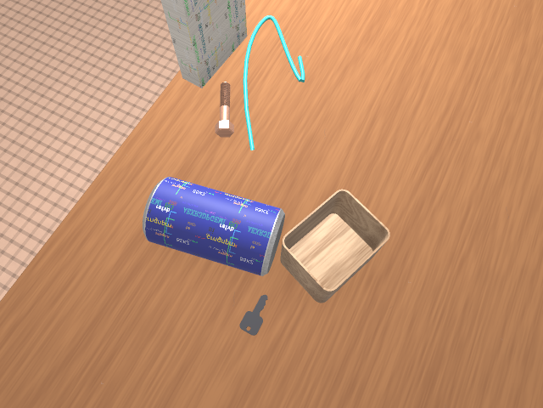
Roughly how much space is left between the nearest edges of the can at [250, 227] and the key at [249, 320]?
about 21 millimeters
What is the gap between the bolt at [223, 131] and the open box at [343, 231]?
about 140 millimeters
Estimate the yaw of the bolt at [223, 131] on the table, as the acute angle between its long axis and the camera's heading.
about 3°
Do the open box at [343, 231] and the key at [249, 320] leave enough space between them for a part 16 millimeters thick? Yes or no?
yes
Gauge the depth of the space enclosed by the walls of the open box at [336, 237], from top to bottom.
about 56 millimeters
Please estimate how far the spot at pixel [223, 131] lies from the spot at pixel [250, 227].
about 148 millimeters
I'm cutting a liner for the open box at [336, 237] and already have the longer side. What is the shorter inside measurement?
about 61 millimeters
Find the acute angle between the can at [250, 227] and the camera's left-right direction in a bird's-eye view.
about 17°
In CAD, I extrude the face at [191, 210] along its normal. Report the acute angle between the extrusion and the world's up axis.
about 6°
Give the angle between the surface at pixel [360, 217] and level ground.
about 90°
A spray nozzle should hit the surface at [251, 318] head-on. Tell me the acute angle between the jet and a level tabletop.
about 90°
